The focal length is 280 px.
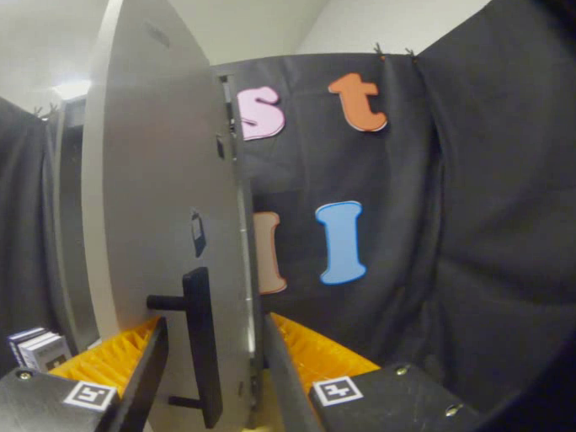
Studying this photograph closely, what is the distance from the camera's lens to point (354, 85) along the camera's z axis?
2.906 feet

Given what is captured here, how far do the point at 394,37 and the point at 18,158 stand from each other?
175.8 centimetres

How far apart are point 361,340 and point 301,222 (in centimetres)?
54.4

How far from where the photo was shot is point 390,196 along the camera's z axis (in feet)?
2.908

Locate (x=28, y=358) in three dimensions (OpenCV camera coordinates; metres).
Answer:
(-0.668, 0.481, 0.398)

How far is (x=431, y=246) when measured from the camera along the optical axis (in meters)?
0.889

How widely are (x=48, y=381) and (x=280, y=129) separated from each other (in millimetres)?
930

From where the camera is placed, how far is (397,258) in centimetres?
88.7

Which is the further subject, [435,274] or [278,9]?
[278,9]

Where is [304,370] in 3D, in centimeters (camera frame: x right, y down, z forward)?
(1.1, 7.0, 9.4)

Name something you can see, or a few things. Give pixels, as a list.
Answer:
- shoe cabinet door (151, 216)

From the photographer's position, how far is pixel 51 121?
2.863 ft

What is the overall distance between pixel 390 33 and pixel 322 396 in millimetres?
1418

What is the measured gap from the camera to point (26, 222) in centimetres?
71.4

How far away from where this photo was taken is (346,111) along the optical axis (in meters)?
0.885

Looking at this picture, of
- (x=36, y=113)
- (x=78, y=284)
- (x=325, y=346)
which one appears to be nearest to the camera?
(x=325, y=346)

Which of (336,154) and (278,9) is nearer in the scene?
(336,154)

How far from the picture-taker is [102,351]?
0.087 m
